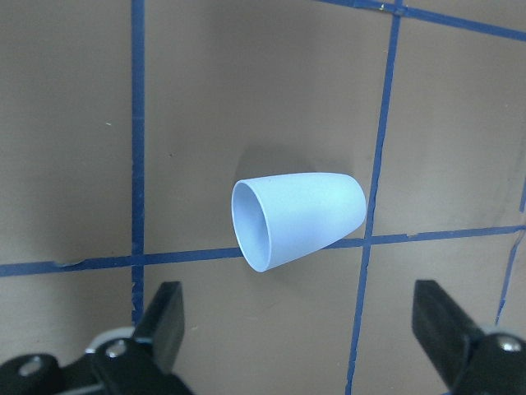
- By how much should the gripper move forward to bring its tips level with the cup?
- 14.0 cm
